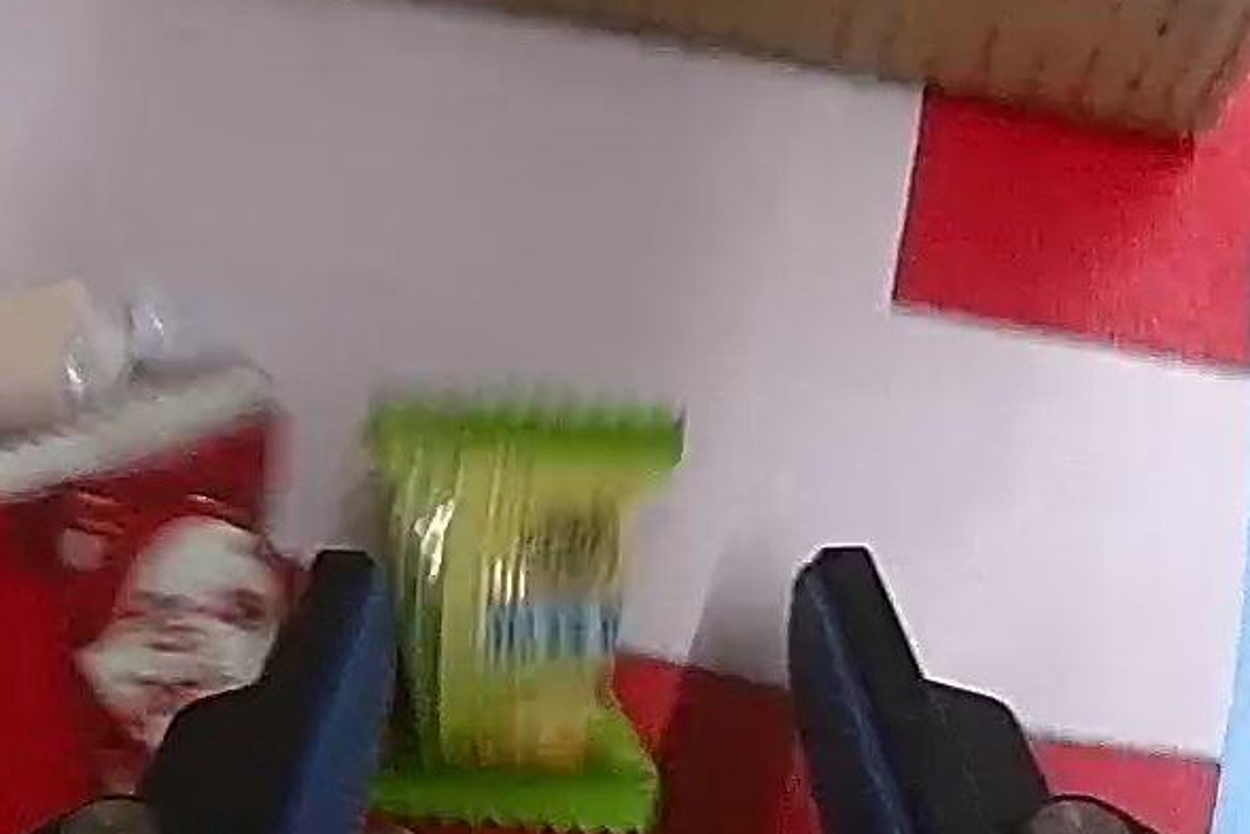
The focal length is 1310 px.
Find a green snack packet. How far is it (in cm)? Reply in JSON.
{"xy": [506, 510], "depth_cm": 12.8}
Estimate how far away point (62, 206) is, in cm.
16.8
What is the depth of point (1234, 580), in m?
0.134
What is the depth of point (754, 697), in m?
0.133
